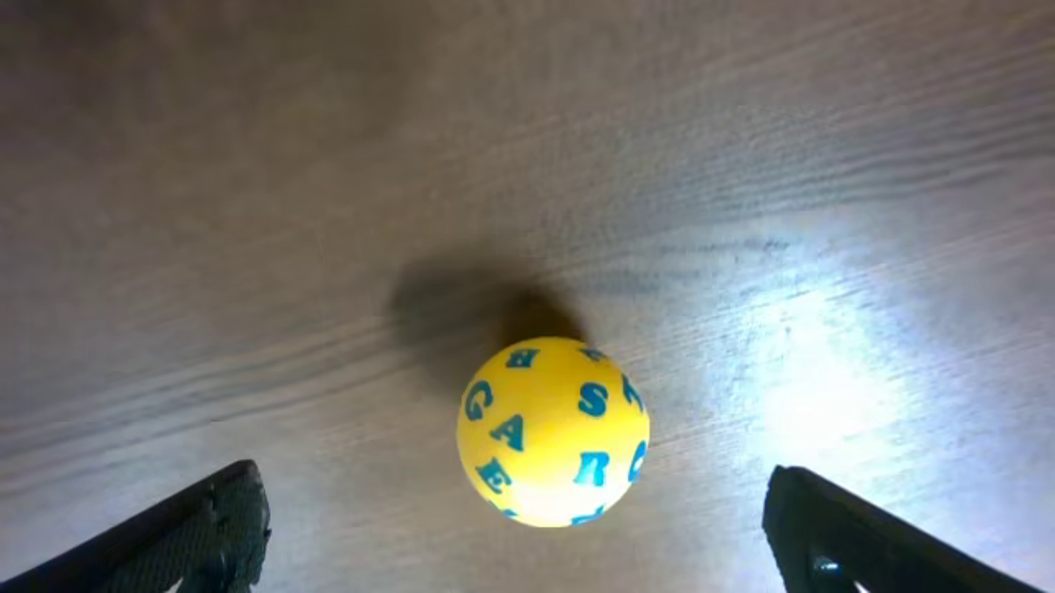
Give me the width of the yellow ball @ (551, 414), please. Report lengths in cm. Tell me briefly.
6.0 cm wide.

